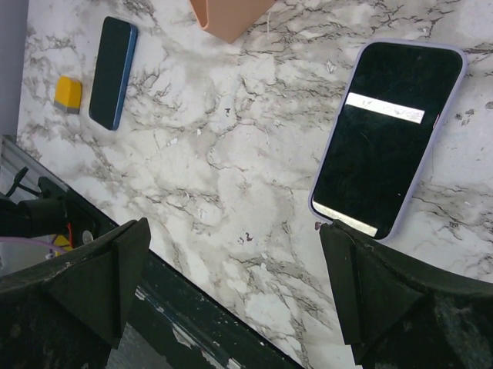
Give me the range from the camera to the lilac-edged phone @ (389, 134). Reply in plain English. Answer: Roughly 0.228 m.
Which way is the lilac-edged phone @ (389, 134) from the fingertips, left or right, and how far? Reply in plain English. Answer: Should be 0.113 m to the right.
